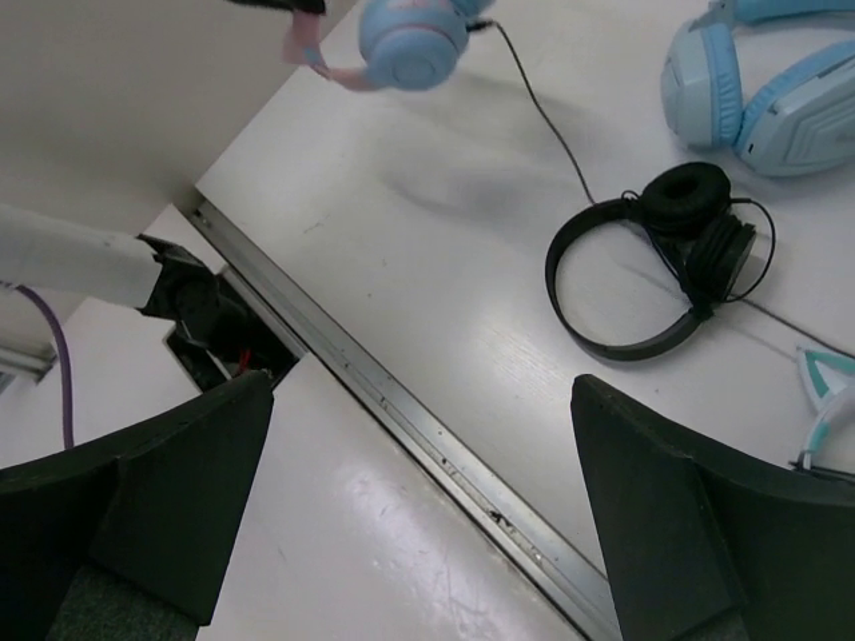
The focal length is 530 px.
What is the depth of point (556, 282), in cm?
48.7
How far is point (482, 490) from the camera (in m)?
0.444
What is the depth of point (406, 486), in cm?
46.8
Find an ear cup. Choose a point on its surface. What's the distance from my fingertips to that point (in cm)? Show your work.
Where the fingertips would meet: at (418, 384), depth ≈ 14.9 cm
Ear cup: at (414, 43), depth ≈ 39.0 cm
Forward = object depth - fingertip depth = 39.0 - 14.9 = 24.1 cm
Right of the fingertips ≈ -1.2 cm
Down from the fingertips ≈ -22.4 cm
Total distance = √(forward² + right² + down²) = √(24.1² + (-1.2)² + (-22.4)²) = 32.9 cm
